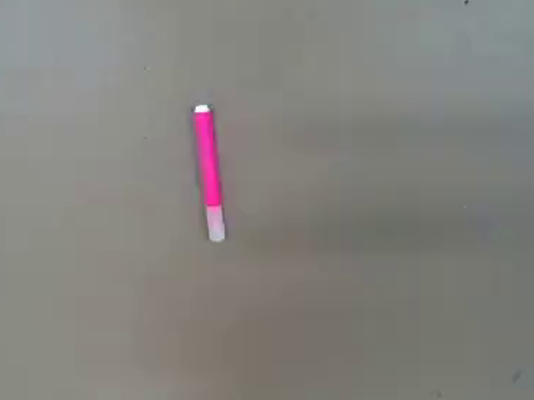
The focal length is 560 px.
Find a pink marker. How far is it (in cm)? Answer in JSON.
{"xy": [205, 123], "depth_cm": 52.5}
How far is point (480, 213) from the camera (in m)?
0.558
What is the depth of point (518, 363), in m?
0.603
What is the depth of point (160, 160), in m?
0.545
